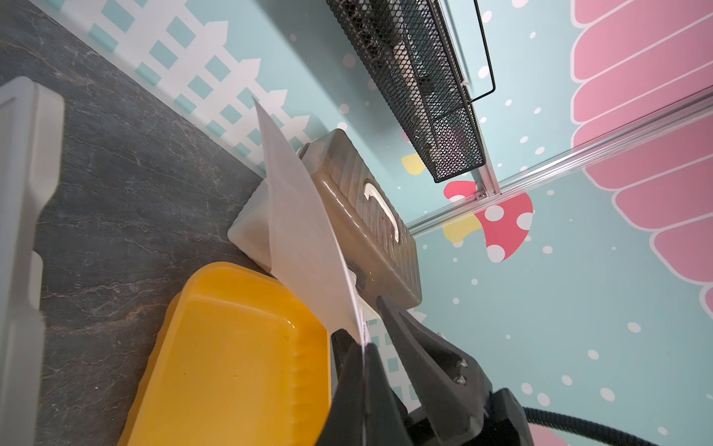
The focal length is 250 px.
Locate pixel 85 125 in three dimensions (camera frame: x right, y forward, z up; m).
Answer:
(-0.340, 0.309, 0.105)

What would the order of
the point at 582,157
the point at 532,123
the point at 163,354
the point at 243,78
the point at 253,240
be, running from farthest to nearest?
the point at 582,157 > the point at 532,123 > the point at 243,78 > the point at 253,240 > the point at 163,354

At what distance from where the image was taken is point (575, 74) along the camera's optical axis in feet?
1.57

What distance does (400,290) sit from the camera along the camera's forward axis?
0.45m

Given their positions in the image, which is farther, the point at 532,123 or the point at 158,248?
the point at 532,123

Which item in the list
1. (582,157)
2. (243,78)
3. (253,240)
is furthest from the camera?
(582,157)

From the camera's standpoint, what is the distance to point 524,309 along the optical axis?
550 mm

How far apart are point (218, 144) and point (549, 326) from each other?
759 millimetres

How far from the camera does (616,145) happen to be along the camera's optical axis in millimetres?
570

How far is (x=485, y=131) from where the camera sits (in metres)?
0.56

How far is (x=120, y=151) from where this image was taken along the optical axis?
13.02 inches

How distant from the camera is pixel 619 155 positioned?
57.4 centimetres

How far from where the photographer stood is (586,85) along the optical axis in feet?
1.63

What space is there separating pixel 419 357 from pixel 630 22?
25.05 inches

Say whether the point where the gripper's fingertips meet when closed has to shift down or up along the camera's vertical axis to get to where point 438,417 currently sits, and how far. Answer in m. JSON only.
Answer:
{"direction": "down", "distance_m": 0.040}

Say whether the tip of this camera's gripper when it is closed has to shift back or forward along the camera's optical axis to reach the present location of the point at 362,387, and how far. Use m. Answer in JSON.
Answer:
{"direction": "back", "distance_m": 0.023}

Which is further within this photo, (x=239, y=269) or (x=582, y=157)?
(x=582, y=157)

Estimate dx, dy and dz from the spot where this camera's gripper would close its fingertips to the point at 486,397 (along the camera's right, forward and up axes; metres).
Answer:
(0.073, 0.049, -0.048)

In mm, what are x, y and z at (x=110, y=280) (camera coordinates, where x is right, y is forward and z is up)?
(-276, 275, -66)

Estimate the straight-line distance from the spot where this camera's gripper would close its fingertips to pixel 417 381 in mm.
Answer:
57

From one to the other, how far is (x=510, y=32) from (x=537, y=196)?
0.38 meters

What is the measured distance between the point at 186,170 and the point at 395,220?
1.257 feet

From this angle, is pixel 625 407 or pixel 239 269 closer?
pixel 239 269

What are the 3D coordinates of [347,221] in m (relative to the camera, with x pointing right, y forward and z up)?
(-0.017, 0.364, -0.007)

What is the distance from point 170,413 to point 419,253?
63.2cm

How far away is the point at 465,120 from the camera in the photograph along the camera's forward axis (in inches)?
13.17

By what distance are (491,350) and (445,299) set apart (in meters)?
0.14
